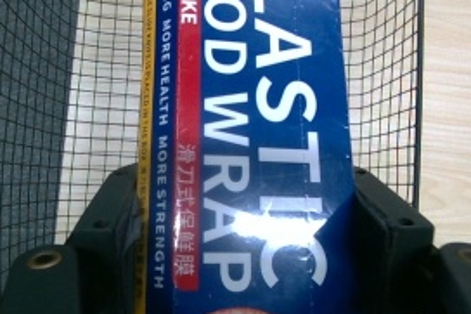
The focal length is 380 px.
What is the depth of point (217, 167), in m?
0.082
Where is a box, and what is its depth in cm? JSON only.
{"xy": [258, 167], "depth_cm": 8.3}
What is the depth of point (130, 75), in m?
0.350
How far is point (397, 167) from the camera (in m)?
0.361
